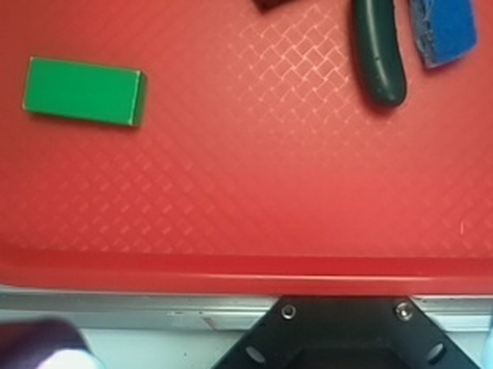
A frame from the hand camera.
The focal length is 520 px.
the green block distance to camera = 264 millimeters.
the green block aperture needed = 29 millimeters.
